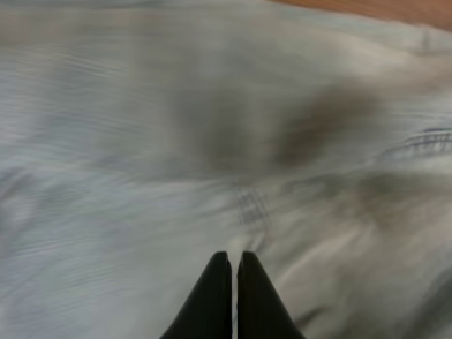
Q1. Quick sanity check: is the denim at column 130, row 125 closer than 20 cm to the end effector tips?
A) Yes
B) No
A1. A)

